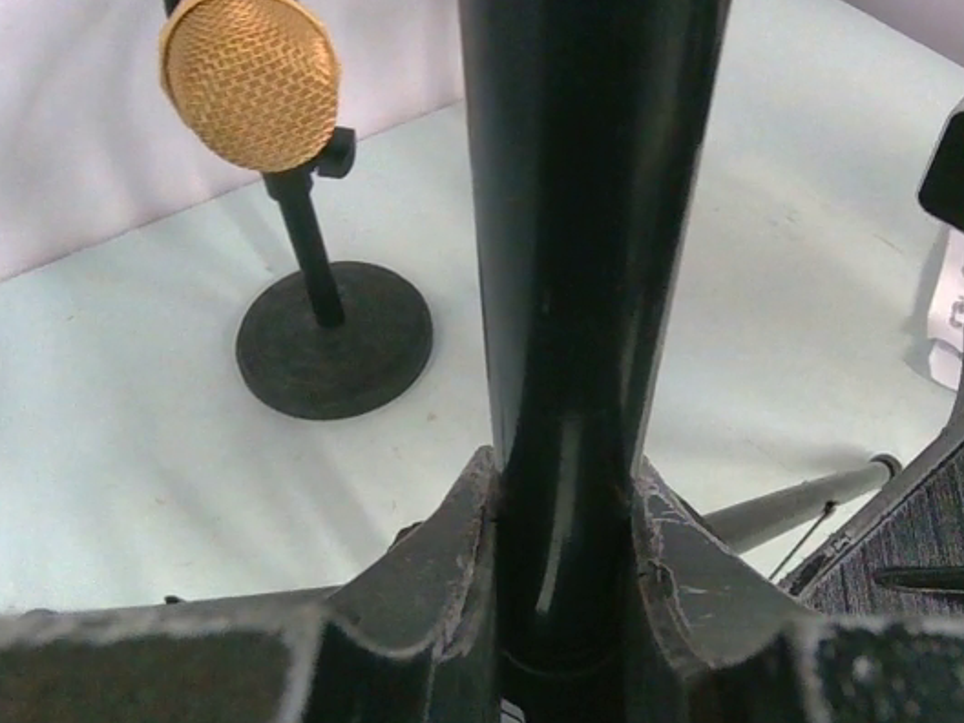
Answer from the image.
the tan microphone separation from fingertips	15.3 cm
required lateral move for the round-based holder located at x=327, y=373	left
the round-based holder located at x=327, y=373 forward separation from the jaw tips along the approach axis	20.1 cm
